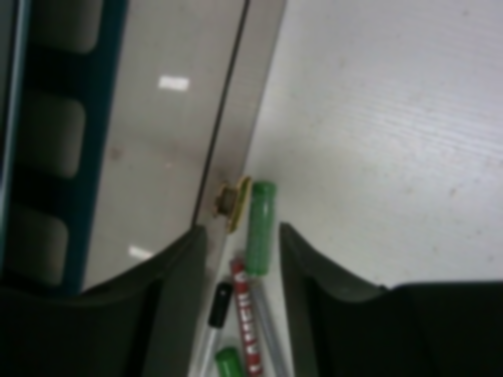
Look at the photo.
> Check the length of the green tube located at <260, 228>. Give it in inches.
About 2.7 in, I think.
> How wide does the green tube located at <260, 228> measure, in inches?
Approximately 0.6 in.
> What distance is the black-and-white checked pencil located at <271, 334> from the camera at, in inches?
Maybe 9.6 in.
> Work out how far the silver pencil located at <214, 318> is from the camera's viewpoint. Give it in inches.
About 9.8 in.
